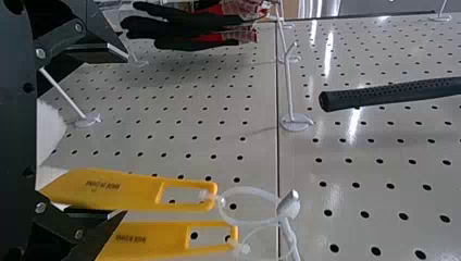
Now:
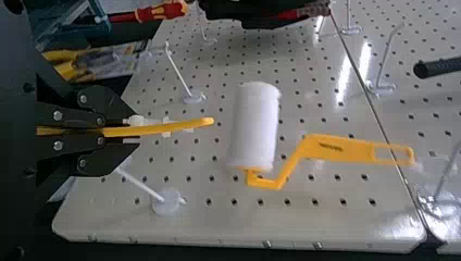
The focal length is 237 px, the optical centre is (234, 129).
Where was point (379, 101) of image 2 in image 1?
[288, 138]
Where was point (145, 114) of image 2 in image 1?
hidden
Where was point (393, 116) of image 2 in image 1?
[297, 158]
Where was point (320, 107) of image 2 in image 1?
[217, 140]
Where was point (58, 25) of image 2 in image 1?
out of view
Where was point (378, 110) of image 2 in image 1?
[283, 149]
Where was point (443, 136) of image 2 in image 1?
[347, 188]
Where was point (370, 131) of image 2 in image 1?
[262, 174]
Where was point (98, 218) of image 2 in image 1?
out of view
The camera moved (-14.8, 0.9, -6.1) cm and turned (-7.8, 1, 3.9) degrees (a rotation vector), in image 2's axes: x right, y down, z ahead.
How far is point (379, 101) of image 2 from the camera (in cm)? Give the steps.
Match in image 1: (288, 138)
Lens distortion: small
Corrected for the turn = (288, 138) rotated by (7.8, -1, -3.9) degrees = (283, 102)
Shift in x = 283 − 379 = -96 px
Pixels from centre = 283 − 234 = 49 px
Depth = (focal length × move right − pixels from centre × move ahead) ÷ shift = (237 × (-14.8) − 49 × (-6.1)) ÷ (-96) = (-3507.6 − (-298.9)) ÷ (-96) = -3208.7 ÷ (-96) = 33.4 cm
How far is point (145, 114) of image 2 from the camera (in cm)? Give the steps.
Match in image 1: hidden, so can't triangulate
Estimated depth ≈ 37.5 cm
